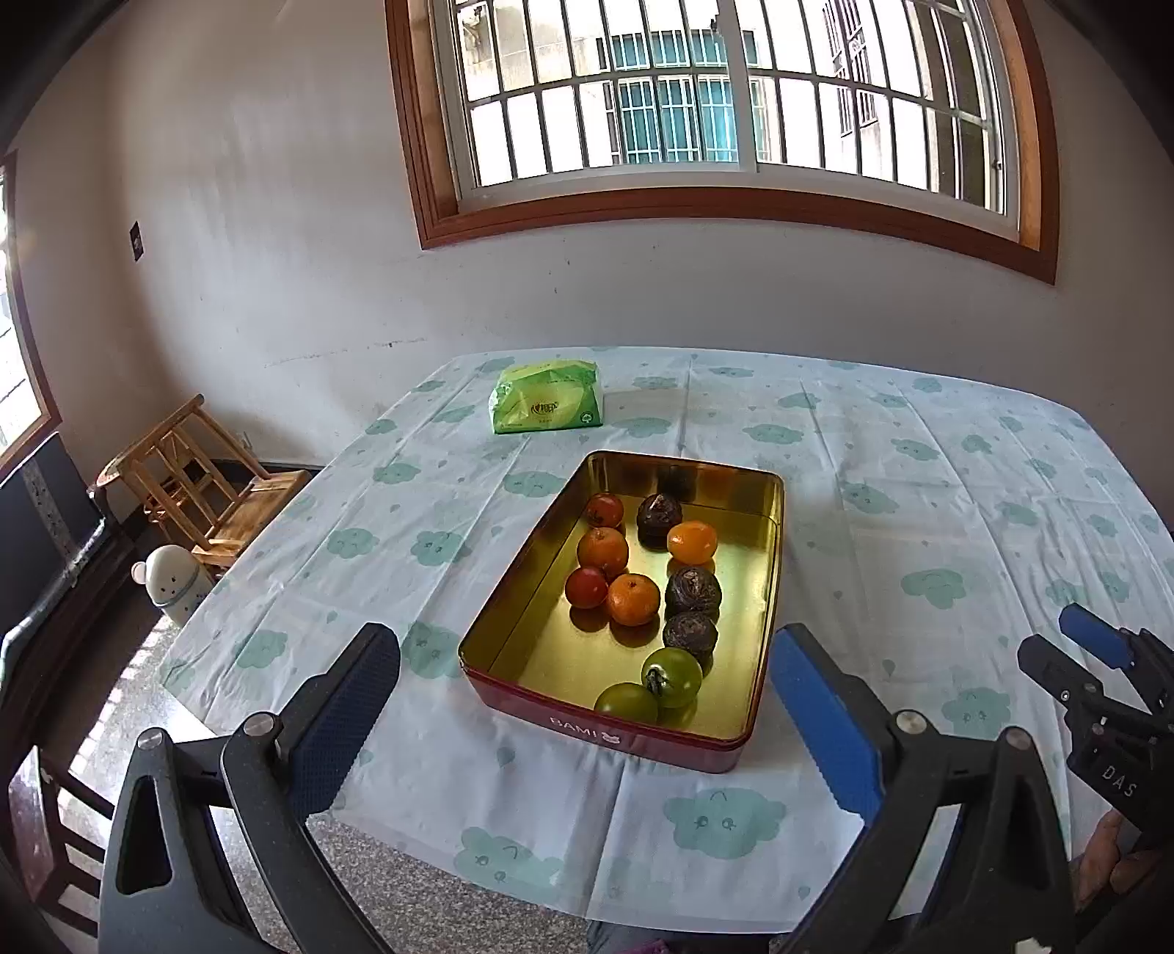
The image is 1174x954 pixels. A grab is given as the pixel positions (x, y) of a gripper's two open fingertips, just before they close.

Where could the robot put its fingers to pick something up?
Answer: [[559, 596], [666, 617]]

